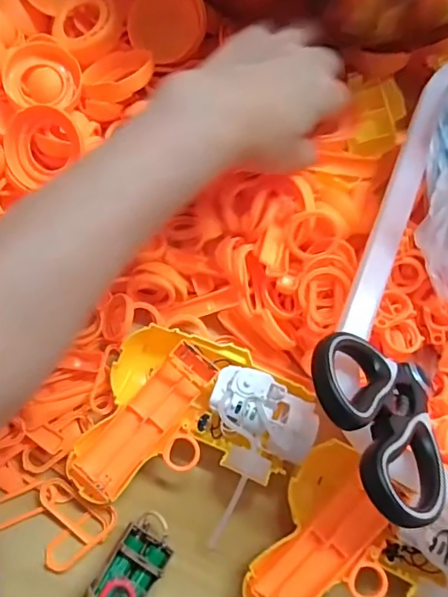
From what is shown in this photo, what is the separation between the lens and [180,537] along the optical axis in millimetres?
315

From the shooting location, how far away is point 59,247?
20.8 cm

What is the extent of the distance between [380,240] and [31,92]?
28.2 cm

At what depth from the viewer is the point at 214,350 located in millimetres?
330

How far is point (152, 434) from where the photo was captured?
1.026 feet

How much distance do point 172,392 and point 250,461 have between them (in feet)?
0.218

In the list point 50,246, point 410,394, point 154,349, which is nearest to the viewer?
point 50,246

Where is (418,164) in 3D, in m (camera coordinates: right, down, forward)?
(0.115, -0.080, 0.326)

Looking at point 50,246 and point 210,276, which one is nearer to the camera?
point 50,246

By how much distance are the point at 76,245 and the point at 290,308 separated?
194mm

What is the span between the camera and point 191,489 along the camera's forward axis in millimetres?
325

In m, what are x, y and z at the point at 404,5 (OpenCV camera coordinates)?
(0.132, -0.221, 0.415)

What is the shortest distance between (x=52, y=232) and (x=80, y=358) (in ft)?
0.482

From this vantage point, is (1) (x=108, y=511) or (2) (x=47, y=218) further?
(1) (x=108, y=511)

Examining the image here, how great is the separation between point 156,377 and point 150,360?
1.11 inches

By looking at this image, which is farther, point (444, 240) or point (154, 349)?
point (154, 349)

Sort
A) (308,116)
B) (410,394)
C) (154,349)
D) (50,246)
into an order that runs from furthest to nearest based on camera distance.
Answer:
(154,349), (308,116), (410,394), (50,246)

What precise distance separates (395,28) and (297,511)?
1.239ft

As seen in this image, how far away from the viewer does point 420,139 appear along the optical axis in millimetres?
328

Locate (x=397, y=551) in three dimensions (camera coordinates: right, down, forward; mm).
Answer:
(103, 155, 304)

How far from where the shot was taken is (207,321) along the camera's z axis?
360 mm

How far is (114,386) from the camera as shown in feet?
1.033

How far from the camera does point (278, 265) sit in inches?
13.58
